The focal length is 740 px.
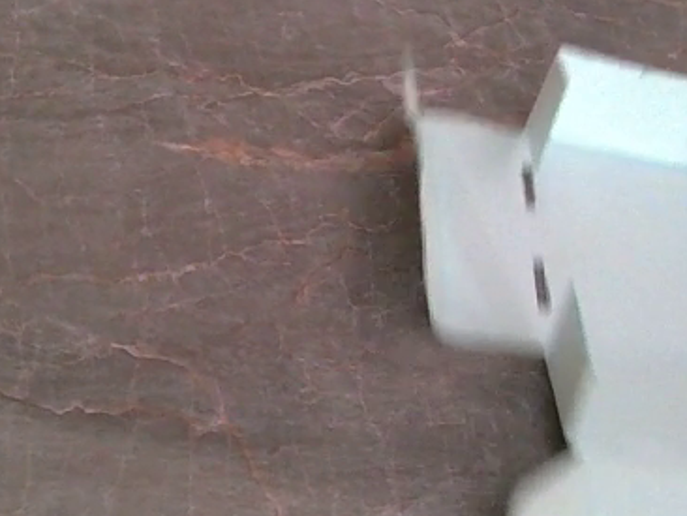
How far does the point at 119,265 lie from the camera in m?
0.240

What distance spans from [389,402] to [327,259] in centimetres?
5.5

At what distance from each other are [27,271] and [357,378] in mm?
111

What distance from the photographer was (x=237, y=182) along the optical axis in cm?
26.8

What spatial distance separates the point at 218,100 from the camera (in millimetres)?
282

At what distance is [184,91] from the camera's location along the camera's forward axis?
0.280 metres

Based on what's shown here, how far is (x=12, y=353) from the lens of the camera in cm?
21.6

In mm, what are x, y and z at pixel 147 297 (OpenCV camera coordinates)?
(-63, 13, 237)

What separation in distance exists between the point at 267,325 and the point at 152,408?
0.152 ft

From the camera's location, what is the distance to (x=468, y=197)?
29.1cm

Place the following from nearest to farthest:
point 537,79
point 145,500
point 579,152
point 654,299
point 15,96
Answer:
1. point 145,500
2. point 15,96
3. point 654,299
4. point 579,152
5. point 537,79

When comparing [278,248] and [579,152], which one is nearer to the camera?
[278,248]

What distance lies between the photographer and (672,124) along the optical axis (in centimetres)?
32.0

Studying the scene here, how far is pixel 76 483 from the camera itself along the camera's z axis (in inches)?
8.07

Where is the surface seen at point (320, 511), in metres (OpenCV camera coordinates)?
(-0.007, 0.077, 0.222)

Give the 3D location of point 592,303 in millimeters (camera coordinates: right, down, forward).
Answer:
(96, 18, 287)

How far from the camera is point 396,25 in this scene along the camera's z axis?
33.0cm

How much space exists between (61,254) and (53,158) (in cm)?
3.7

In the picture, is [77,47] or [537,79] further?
[537,79]

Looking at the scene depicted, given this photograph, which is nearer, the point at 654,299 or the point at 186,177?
the point at 186,177

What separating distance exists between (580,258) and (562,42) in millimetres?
122

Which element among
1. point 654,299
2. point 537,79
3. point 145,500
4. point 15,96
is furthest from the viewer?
point 537,79

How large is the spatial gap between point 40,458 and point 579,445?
0.172 m
